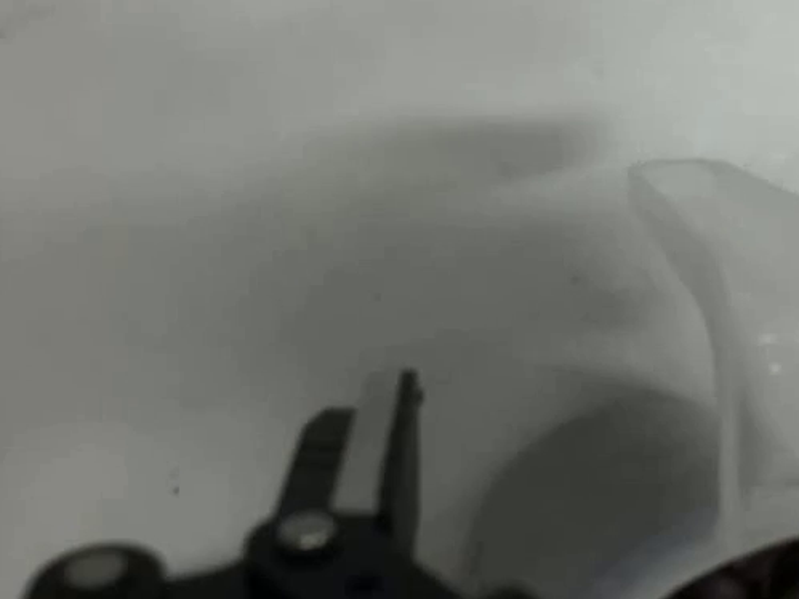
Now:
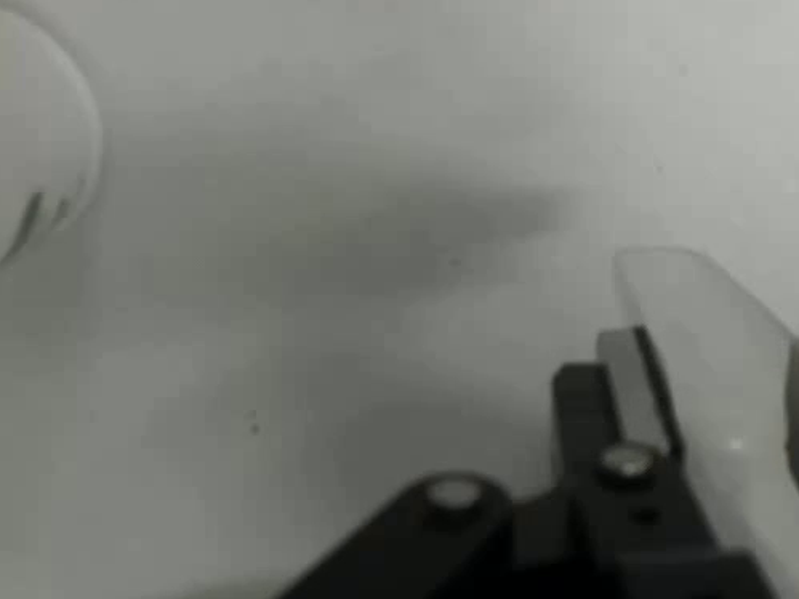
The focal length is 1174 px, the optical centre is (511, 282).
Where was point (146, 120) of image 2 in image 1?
[30, 168]
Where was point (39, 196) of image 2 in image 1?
out of view
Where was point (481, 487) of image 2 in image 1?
on the gripper
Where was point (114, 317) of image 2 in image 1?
[12, 381]
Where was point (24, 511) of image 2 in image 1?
out of view
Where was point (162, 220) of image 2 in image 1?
[56, 273]
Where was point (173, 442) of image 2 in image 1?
[87, 509]
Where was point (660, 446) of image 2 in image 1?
on the gripper
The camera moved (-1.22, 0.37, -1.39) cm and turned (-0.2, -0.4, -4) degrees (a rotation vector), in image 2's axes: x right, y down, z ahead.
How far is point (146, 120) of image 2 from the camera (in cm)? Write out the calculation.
Match in image 1: (30, 168)
Lens distortion: small
With the camera's turn undone = (30, 168) rotated by (0.2, 0.4, 4) degrees = (49, 131)
Shift in x = 49 − 146 = -97 px
Pixels from centre = 49 − 511 = -462 px
Depth = (focal length × move right − pixels from centre × move ahead) / shift = (1174 × (-1.22) − (-462) × (-1.39)) / (-97) = (-1432.28 − 642.18) / (-97) = -2074.46 / (-97) = 21.4 cm
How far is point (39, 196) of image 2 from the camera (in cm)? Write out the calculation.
Match in image 1: out of view, so can't triangulate
Depth by eye ≈ 17.5 cm
